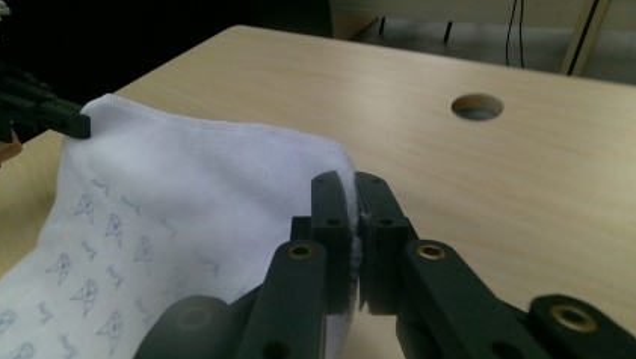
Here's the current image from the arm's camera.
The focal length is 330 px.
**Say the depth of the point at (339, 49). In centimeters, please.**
roughly 50.0 centimeters

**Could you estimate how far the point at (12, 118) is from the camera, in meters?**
roughly 0.290 meters

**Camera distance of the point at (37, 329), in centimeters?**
roughly 23.1 centimeters

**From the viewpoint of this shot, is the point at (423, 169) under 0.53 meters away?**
yes

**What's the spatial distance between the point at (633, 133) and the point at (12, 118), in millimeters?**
roughly 536 millimeters

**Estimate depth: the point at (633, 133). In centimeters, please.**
roughly 27.3 centimeters

